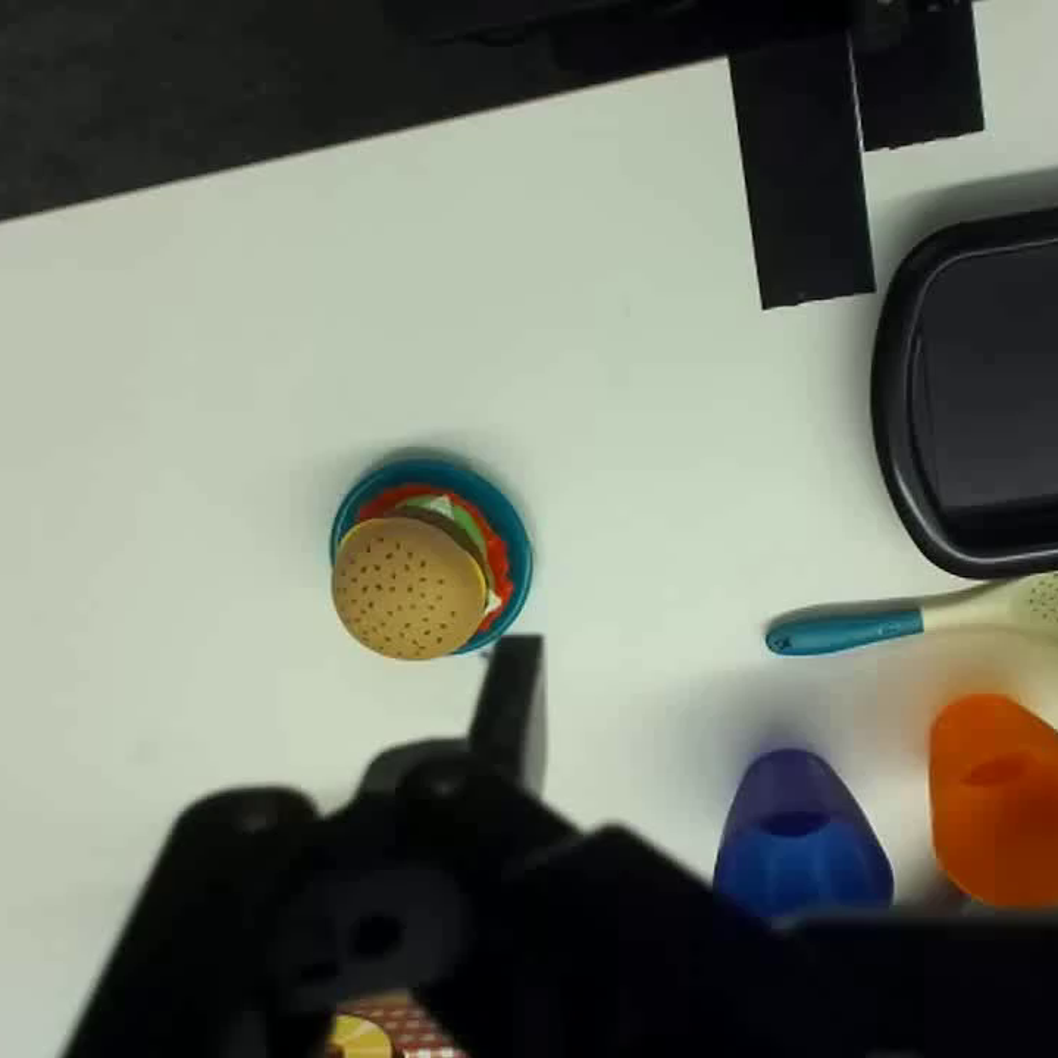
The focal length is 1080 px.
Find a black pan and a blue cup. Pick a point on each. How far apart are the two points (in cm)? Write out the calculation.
Black pan: at (1044, 366), depth ≈ 47.3 cm
Blue cup: at (801, 847), depth ≈ 45.4 cm
Gap across the image ≈ 23.3 cm
Depth gap = 47.3 − 45.4 = 1.9 cm
Straight-line distance = √(gap across the image² + depth gap²) = √(23.3² + 1.9²) = 23.4 cm
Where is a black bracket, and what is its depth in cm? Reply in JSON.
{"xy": [801, 191], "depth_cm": 46.6}
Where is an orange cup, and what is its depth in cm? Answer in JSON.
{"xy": [1021, 810], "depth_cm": 44.1}
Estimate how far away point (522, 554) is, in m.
0.51
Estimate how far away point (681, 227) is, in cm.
47.5
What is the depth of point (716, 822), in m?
0.56
